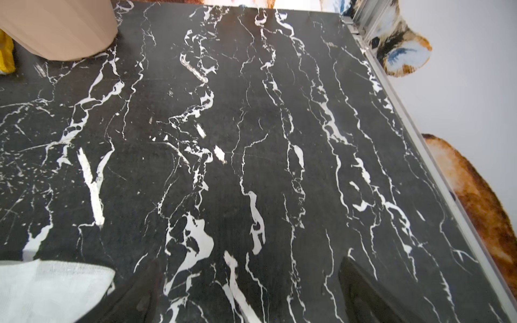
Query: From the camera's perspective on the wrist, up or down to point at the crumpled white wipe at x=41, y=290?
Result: down
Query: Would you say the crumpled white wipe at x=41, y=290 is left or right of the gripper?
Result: left
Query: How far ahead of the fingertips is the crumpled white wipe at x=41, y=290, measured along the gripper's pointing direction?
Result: 0.5 inches
